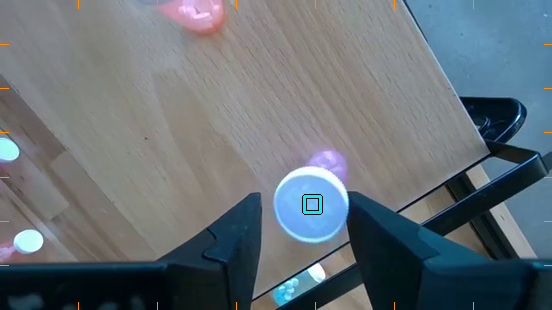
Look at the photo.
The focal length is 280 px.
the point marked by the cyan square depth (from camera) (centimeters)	9
